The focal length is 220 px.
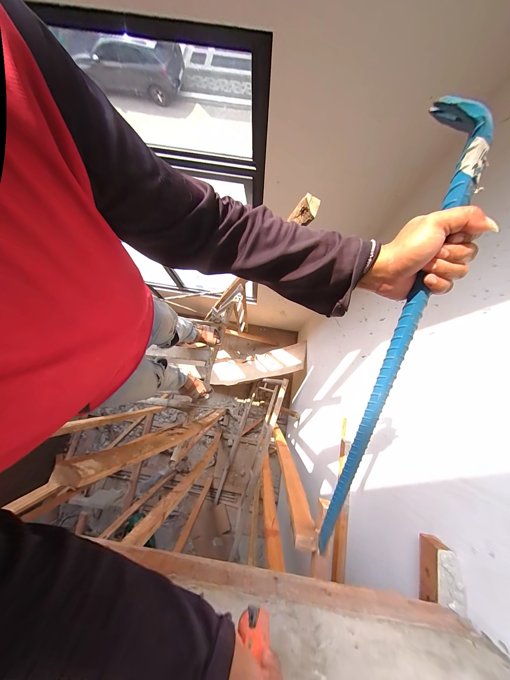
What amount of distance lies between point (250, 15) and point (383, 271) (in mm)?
734

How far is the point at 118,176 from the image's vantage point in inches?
7.74

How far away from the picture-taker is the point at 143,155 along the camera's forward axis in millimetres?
211

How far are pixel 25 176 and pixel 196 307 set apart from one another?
248.1 cm

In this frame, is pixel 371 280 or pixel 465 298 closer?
pixel 371 280

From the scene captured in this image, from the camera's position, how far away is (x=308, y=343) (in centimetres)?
211.3

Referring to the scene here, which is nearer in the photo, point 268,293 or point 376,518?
point 376,518

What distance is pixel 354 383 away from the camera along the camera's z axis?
1.620m

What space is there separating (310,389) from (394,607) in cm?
160.4

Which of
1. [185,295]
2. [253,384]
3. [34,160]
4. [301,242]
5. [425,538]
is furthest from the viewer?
[253,384]

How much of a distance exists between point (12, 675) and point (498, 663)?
70.9 cm

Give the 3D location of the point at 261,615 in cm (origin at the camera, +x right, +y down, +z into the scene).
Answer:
(0.8, 33.7, 27.2)

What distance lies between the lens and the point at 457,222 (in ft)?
0.719

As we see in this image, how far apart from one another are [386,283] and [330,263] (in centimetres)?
7.2

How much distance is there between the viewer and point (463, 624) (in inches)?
17.62

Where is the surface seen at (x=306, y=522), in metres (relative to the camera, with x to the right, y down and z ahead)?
(0.130, 0.458, 0.558)

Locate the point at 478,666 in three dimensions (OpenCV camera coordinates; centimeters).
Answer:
(37.3, 54.4, 36.9)

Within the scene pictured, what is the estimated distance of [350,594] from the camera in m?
0.466

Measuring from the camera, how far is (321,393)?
1692mm

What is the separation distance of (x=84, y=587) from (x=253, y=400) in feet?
8.898

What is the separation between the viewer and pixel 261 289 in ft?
6.831

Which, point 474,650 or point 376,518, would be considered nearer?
point 474,650

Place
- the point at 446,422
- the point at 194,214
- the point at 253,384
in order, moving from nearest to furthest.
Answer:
the point at 194,214, the point at 446,422, the point at 253,384
